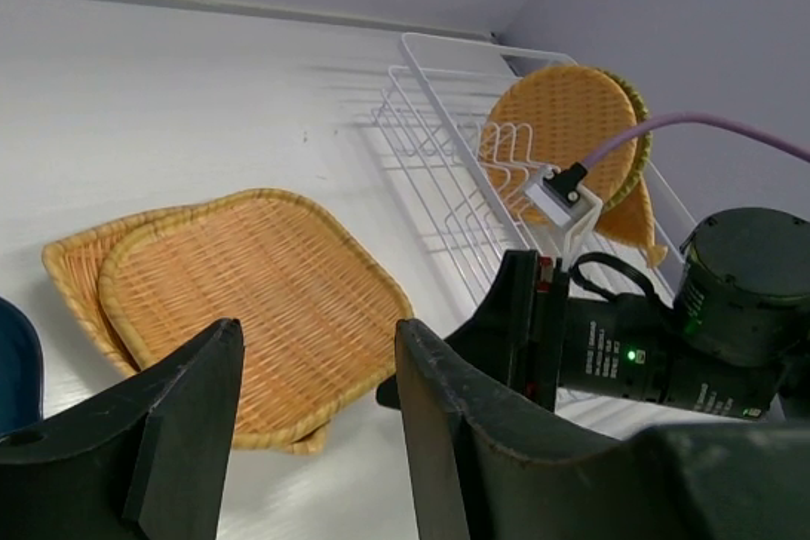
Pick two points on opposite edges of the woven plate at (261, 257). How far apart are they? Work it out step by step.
Physical span: about 18.7 cm
Edges: (168, 218), (344, 405)
Apparent span = sqrt((344 - 168)^2 + (405 - 218)^2) = 257 px
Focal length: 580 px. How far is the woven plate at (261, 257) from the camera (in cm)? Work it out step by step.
Distance from the camera = focal length * physical span / apparent span = 580 * 18.7 / 257 = 42.2 cm
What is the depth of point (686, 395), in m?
0.312
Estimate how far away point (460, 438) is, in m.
0.077
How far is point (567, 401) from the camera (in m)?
0.570
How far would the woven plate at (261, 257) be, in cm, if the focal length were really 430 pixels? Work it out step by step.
Distance from the camera = focal length * physical span / apparent span = 430 * 18.7 / 257 = 31.3 cm
